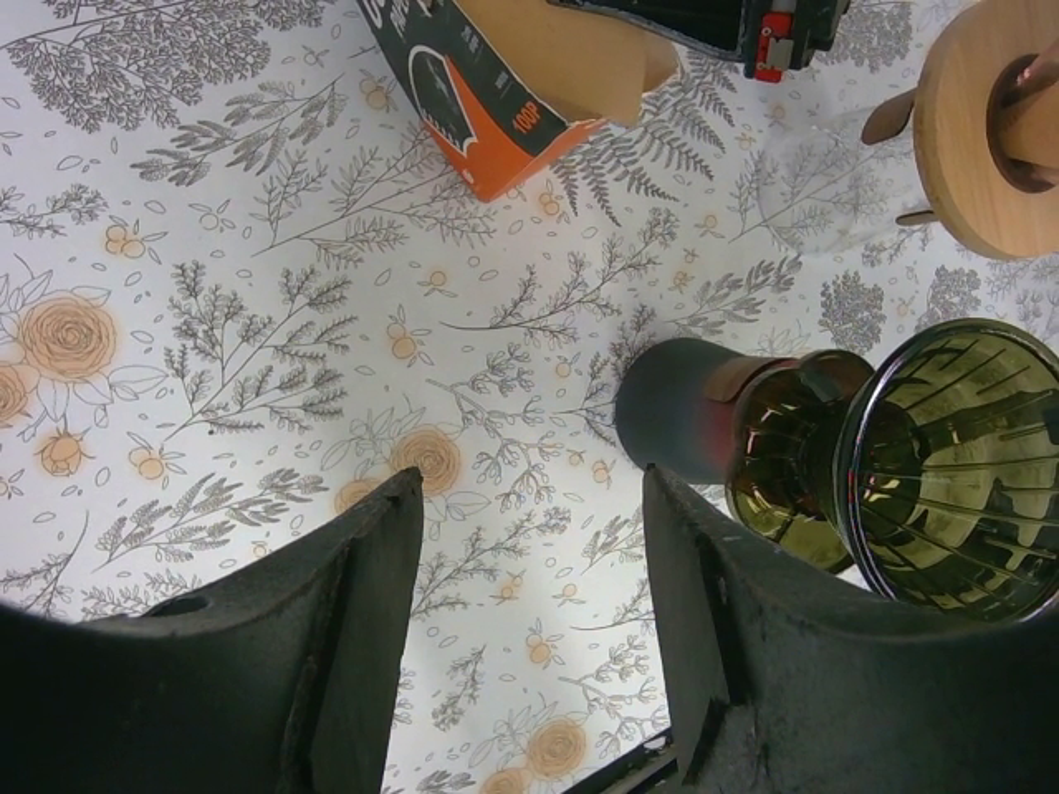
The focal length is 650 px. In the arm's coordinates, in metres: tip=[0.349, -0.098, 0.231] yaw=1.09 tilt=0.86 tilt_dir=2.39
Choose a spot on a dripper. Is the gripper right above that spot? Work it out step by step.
Dripper: at (943, 473)
Where the gripper would land: (418, 416)
Offset right in the image: about 0.195 m
Offset up in the image: about -0.018 m
Image right, in the arm's axes = (cos(yaw), sin(yaw)) = (cos(1.09), sin(1.09)) = (0.462, 0.887)
Image up, in the arm's axes = (-sin(yaw), cos(yaw)) = (-0.887, 0.462)
Move = offset right * image right + offset up * image up = 0.195 * (0.462, 0.887) + (-0.018) * (-0.887, 0.462) = (0.106, 0.165) m
New position = tip + move = (0.349, -0.098) + (0.106, 0.165) = (0.455, 0.067) m
Distance to move = sqrt(0.106^2 + 0.165^2) = 0.196 m
Lined up (within 0.02 m)? 0.196 >= 0.02, so no
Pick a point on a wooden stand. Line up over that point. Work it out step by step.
Wooden stand: at (977, 149)
Where the gripper would land: (418, 416)
Offset right in the image: about 0.229 m
Offset up in the image: about 0.123 m
Image right, in the arm's axes = (cos(yaw), sin(yaw)) = (cos(1.09), sin(1.09)) = (0.462, 0.887)
Image up, in the arm's axes = (-sin(yaw), cos(yaw)) = (-0.887, 0.462)
Move = offset right * image right + offset up * image up = 0.229 * (0.462, 0.887) + 0.123 * (-0.887, 0.462) = (-0.003, 0.260) m
New position = tip + move = (0.349, -0.098) + (-0.003, 0.260) = (0.346, 0.162) m
Distance to move = sqrt((-0.003)^2 + 0.260^2) = 0.260 m
Lined up to begin with (within 0.02 m)? 0.260 >= 0.02, so no
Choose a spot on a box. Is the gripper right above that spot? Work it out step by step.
Box: at (497, 90)
Where the gripper would land: (418, 416)
Offset right in the image: about 0.018 m
Offset up in the image: about 0.132 m
Image right, in the arm's axes = (cos(yaw), sin(yaw)) = (cos(1.09), sin(1.09)) = (0.462, 0.887)
Image up, in the arm's axes = (-sin(yaw), cos(yaw)) = (-0.887, 0.462)
Move = offset right * image right + offset up * image up = 0.018 * (0.462, 0.887) + 0.132 * (-0.887, 0.462) = (-0.109, 0.077) m
New position = tip + move = (0.349, -0.098) + (-0.109, 0.077) = (0.240, -0.021) m
Distance to move = sqrt((-0.109)^2 + 0.077^2) = 0.133 m
Lined up (within 0.02 m)? 0.133 >= 0.02, so no
